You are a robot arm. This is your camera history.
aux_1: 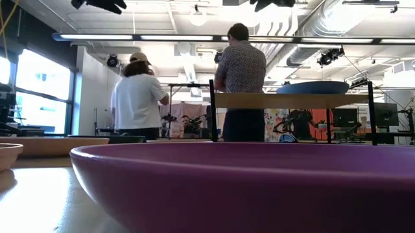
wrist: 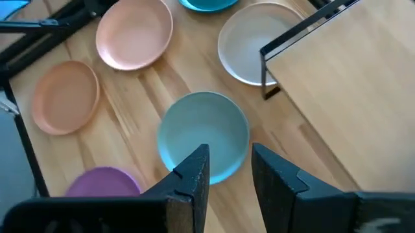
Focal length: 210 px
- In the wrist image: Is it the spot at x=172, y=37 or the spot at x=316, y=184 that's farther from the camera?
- The spot at x=172, y=37.
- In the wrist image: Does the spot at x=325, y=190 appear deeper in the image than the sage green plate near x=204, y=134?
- No.
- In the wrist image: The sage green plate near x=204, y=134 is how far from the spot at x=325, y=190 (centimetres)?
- Around 38.0 cm.
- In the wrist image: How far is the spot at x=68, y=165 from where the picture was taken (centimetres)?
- Around 48.3 cm.
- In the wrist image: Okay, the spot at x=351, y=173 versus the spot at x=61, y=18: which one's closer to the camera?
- The spot at x=351, y=173.
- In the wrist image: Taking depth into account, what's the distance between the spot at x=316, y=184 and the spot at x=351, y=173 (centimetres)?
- Around 22.9 cm.
